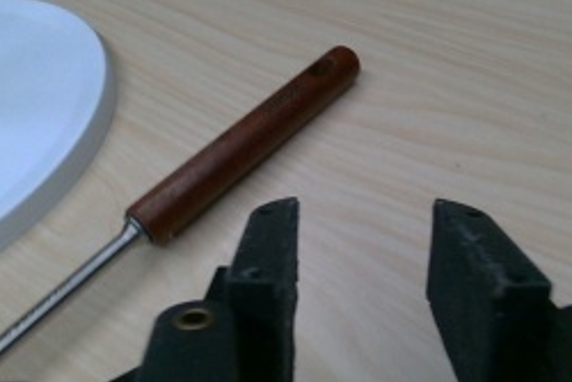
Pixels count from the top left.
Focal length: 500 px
With the gripper opened to 2in, will the handle @ (x=186, y=193) fit between the fingers?
Yes.

Camera distance of the handle @ (x=186, y=193)?
About 7.3in.

